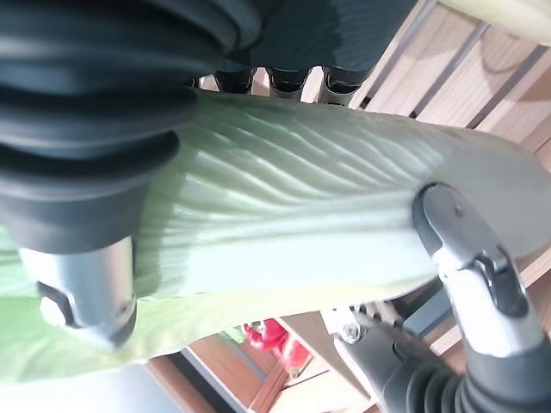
Let me know whether the spot at pixel (x=130, y=43) is farther from the camera than 3 cm.
1: Yes
2: No
Answer: 1
Looking at this photo, is the spot at pixel (x=294, y=385) farther from the camera than the spot at pixel (x=354, y=295)?
1: No
2: Yes
Answer: 2
From the camera's point of view, is the spot at pixel (x=73, y=174) or the spot at pixel (x=338, y=173) farther away?
1: the spot at pixel (x=73, y=174)
2: the spot at pixel (x=338, y=173)
Answer: 2
The spot at pixel (x=458, y=270) or the spot at pixel (x=89, y=316): which one is nearer the camera?
1: the spot at pixel (x=89, y=316)
2: the spot at pixel (x=458, y=270)
Answer: 1
Say how far the spot at pixel (x=294, y=385) is from the spot at pixel (x=89, y=316).
1: 100.5 cm
2: 58.1 cm
3: 33.6 cm
4: 19.4 cm
Answer: 2
Report the point-to-point distance between the spot at pixel (x=73, y=174) and the spot at pixel (x=338, y=173).
1: 5.1 cm
2: 3.2 cm
3: 2.0 cm
4: 8.0 cm
Answer: 4
